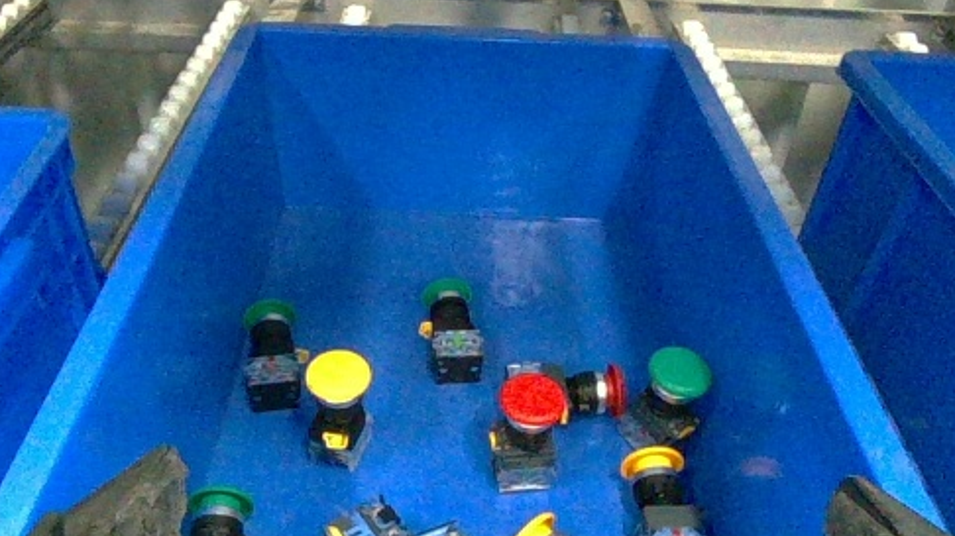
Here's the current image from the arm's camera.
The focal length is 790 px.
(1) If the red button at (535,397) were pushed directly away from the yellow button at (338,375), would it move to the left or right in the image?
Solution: Right.
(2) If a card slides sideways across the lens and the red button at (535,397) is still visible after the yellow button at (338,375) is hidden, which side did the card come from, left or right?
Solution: Left.
